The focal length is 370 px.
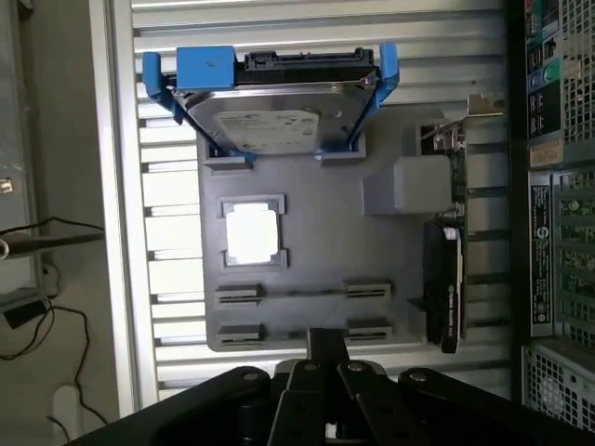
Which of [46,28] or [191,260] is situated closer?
[191,260]

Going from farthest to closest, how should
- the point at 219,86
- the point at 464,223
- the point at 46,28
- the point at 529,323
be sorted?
the point at 46,28
the point at 529,323
the point at 464,223
the point at 219,86

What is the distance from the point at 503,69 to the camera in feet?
1.065

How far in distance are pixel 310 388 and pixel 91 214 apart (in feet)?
4.177

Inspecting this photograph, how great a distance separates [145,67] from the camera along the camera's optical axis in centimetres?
15.8

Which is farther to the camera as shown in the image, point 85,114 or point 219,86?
point 85,114

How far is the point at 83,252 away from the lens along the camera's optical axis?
1209 millimetres

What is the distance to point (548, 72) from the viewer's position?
279 millimetres

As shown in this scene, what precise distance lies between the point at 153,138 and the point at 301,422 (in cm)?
30.7

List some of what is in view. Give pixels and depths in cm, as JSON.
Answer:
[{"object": "grey moulded tray", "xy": [324, 251], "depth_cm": 32.0}]

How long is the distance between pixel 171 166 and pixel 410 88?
0.226 metres

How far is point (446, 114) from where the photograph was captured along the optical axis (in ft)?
1.074

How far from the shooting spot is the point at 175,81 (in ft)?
0.553

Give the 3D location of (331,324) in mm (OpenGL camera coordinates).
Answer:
(30, -86, -321)

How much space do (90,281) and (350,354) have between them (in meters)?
1.154

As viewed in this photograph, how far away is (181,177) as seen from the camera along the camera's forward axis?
32.7 centimetres

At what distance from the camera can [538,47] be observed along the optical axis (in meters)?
0.289

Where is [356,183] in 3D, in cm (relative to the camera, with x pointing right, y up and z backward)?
(5.2, 3.8, -31.8)
